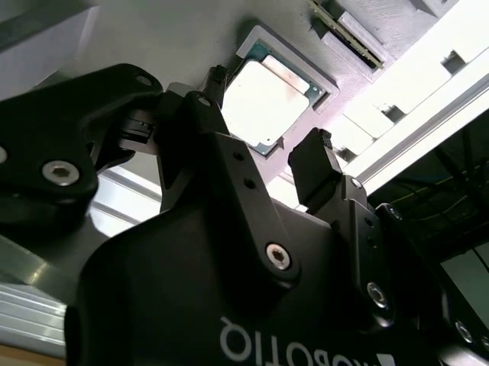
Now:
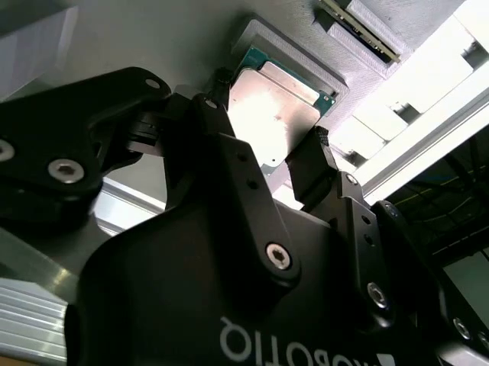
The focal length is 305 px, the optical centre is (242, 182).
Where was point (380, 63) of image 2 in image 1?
[367, 68]
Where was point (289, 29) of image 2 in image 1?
[288, 35]
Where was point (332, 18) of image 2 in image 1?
[327, 27]
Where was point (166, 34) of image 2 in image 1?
[177, 36]
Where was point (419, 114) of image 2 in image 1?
[404, 115]
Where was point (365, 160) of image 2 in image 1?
[355, 156]
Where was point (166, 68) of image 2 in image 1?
[176, 65]
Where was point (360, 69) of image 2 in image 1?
[349, 73]
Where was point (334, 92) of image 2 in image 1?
[326, 92]
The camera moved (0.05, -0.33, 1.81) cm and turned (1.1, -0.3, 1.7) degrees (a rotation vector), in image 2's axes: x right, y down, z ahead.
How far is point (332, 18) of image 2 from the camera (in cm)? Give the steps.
In image 1: (327, 27)
Lens distortion: small
With the camera's turn undone = (327, 27) rotated by (-1.1, 0.3, -1.7) degrees = (323, 32)
Parallax in y = 32 - 18 = 14 px
Pixels from centre = 32 - 182 = -150 px
Depth = (focal length * move down - pixels from centre * move ahead) / parallax = (305 * (-0.33) - (-150) * 1.81) / 14 = (-100.65 - (-271.5)) / 14 = 170.85 / 14 = 12.2 cm
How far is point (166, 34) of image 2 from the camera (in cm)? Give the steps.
In image 1: (177, 36)
Lens distortion: small
With the camera's turn undone = (177, 36) rotated by (-1.1, 0.3, -1.7) degrees = (175, 45)
Parallax in y = 45 - 34 = 11 px
Pixels from centre = 45 - 182 = -137 px
Depth = (focal length * move down - pixels from centre * move ahead) / parallax = (305 * (-0.33) - (-137) * 1.81) / 11 = (-100.65 - (-247.97)) / 11 = 147.32 / 11 = 13.4 cm
